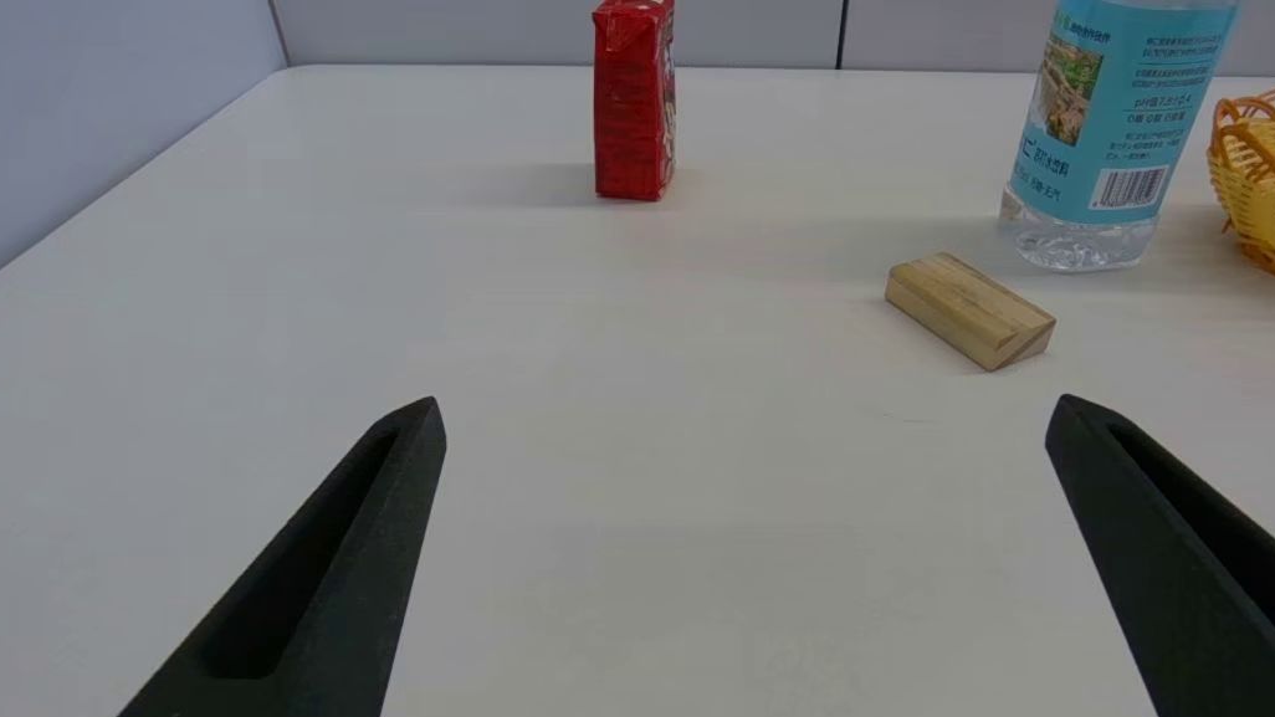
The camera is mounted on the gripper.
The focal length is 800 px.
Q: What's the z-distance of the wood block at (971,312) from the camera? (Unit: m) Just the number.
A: 0.302
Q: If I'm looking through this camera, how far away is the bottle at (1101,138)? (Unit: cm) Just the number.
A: 31.9
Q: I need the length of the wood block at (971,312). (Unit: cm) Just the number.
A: 6.6
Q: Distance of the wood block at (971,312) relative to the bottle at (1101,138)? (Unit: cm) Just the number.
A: 9.6
